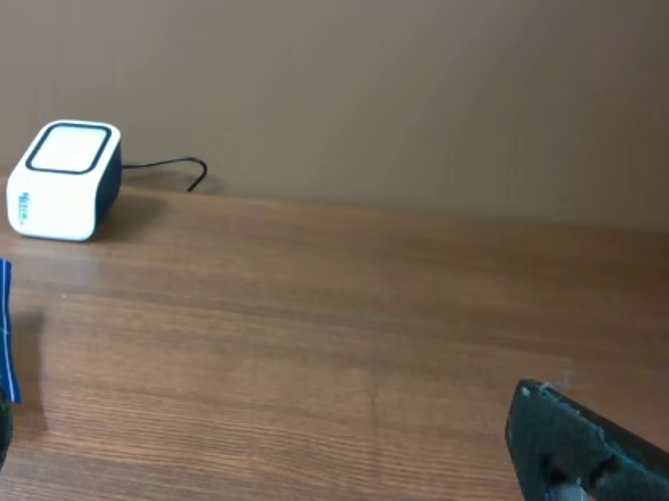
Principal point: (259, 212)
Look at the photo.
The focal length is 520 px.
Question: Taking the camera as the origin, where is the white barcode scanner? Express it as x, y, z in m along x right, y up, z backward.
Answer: (-0.187, 0.030, -0.494)

